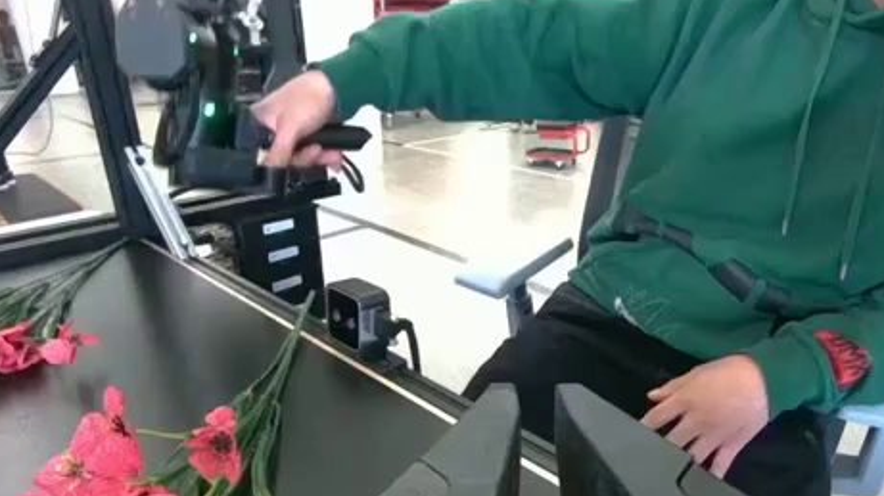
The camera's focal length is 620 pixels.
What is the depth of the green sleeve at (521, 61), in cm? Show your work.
Physical size ≈ 33.4 cm
Endpoints: (339, 97), (681, 30)
Apparent size = √((681 - 339)² + (97 - 30)²) = 349 px
Depth = focal length · physical size / apparent size = 620 · 33.4 / 349 = 59.3 cm
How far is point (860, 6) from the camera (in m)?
0.490
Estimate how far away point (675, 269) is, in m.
0.614
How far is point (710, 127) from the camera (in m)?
0.569
